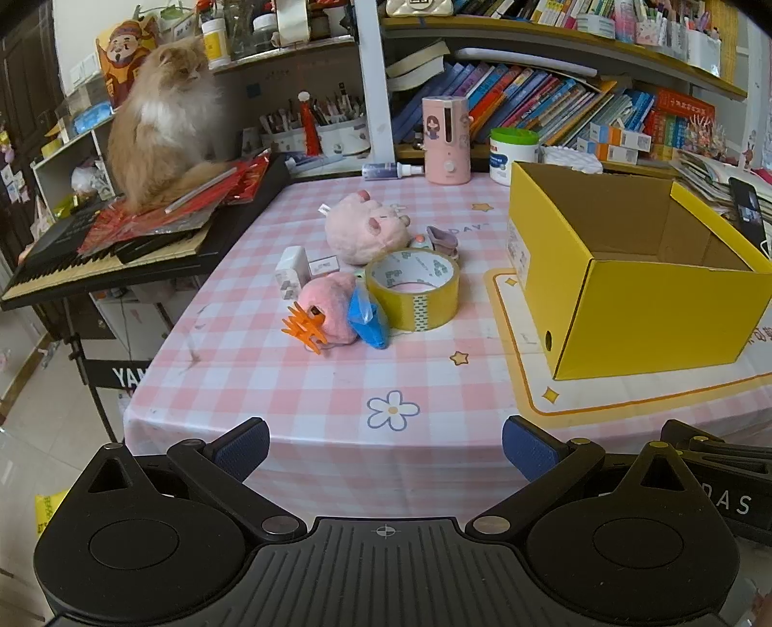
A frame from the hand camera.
Looking through the camera, the tape roll is about 31.7 cm away.
Looking through the camera, the cat is about 50.1 cm away.
Looking through the camera, the pink plush chick at <363, 229> is about 36.2 cm away.
Looking through the camera, the yellow cardboard box is about 19.9 cm away.
In the real scene, the pink plush chick at <363, 229> and the cat at <164, 123> are separated by 51.2 cm, point to point.
Width-wise, the tape roll comes in at 8.1 cm.
Straight-line distance, the tape roll at <422, 310> to the yellow cardboard box at <636, 279>: 18.1 cm.
